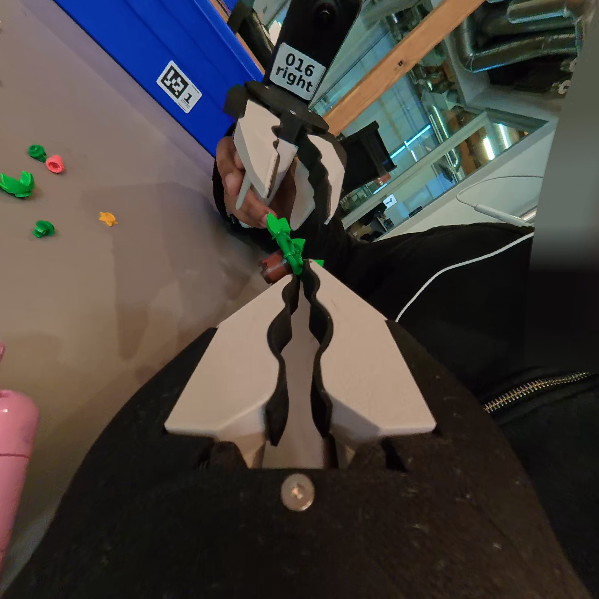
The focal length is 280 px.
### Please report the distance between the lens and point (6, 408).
6.3 centimetres

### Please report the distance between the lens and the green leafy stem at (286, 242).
14.7 centimetres

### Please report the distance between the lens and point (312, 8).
19.5 centimetres

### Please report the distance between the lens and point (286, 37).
21.1 centimetres

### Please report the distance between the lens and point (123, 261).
17.1 centimetres

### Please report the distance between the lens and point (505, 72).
309.1 centimetres

